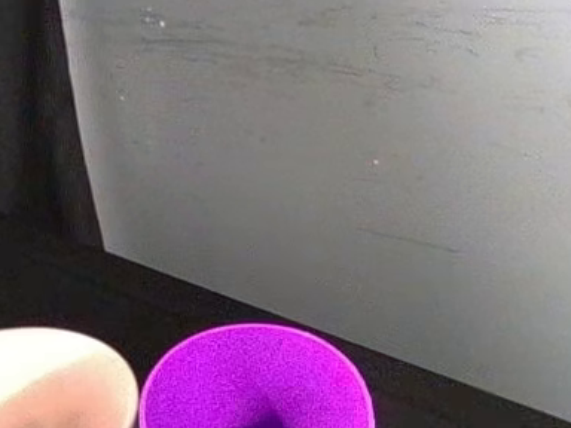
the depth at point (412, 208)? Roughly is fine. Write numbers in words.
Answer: seven hundred twenty-one millimetres
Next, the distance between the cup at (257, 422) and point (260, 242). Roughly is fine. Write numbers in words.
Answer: six hundred eighty-nine millimetres
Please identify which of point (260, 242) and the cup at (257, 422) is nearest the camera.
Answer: the cup at (257, 422)
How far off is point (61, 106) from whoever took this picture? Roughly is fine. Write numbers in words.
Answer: eight hundred twenty-two millimetres
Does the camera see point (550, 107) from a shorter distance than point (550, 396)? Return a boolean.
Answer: true
